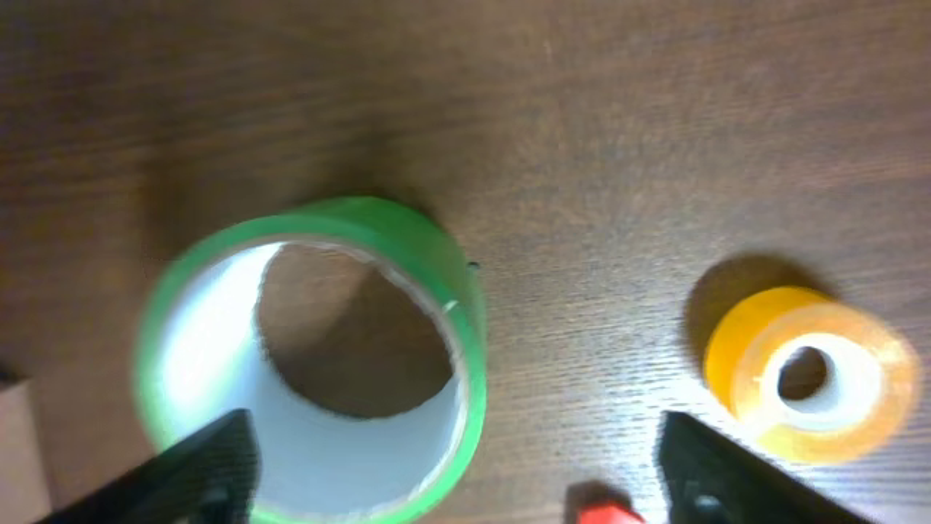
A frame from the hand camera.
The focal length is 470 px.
(1) After a horizontal mirror of the image, is the green tape roll located at <399, 456> found to the left or right of the yellow tape roll located at <822, 428>? Format: JSON
Solution: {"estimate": "right"}
(2) To touch the green tape roll located at <399, 456> and then the yellow tape roll located at <822, 428>, should the gripper travel to the right or left? Format: JSON
Solution: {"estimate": "right"}
